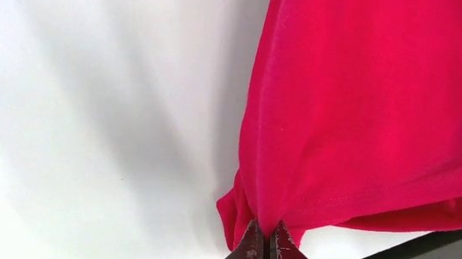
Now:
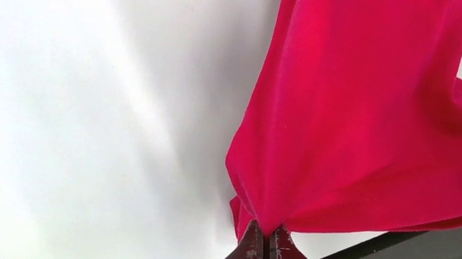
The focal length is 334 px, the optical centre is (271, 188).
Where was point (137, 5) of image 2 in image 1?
out of view
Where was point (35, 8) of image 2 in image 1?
out of view
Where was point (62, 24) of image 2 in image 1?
out of view
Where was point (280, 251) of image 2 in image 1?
on the gripper
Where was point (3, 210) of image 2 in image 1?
out of view
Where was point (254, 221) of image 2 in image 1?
on the gripper
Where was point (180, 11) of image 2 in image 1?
out of view
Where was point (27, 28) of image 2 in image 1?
out of view
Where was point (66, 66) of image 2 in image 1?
out of view
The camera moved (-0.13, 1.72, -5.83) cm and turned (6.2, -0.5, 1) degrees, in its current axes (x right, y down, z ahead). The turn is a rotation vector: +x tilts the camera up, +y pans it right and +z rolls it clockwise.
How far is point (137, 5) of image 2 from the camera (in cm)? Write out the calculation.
Same point in image 1: out of view, so can't triangulate
Estimated depth ~ 19.0 cm
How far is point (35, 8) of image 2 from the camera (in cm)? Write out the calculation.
Same point in image 1: out of view, so can't triangulate
Estimated depth ~ 18.4 cm
